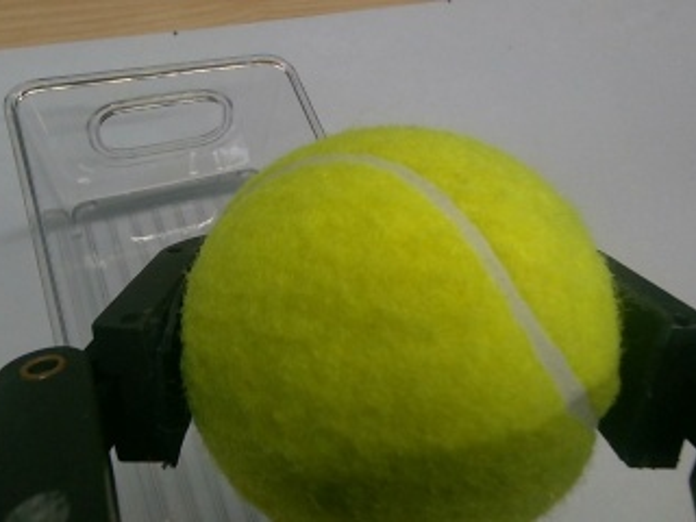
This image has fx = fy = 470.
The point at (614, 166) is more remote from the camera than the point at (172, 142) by 3.9 inches.
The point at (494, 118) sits 12.4 inches from the camera.
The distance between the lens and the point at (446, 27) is 13.4 inches.
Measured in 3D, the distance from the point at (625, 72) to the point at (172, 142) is 13.6 inches.
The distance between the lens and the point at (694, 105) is 15.0 inches.
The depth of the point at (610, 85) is 14.2 inches.
